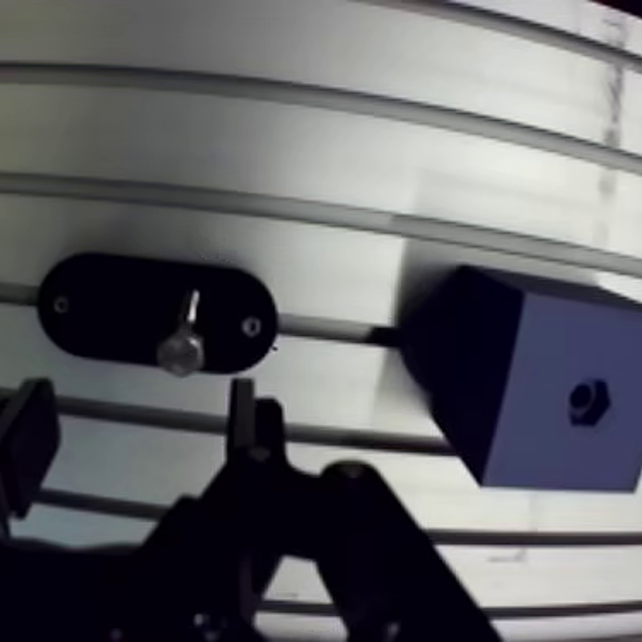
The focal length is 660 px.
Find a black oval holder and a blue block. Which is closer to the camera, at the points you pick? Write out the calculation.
Black oval holder: pixel (103, 308), depth ~ 27.2 cm
Blue block: pixel (513, 367), depth ~ 21.8 cm
Depths: 21.8 < 27.2
Closer to the camera: blue block
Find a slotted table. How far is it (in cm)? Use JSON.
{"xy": [202, 161], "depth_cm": 26.8}
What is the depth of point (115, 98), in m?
0.261
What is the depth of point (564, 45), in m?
0.261
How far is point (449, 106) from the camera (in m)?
0.263
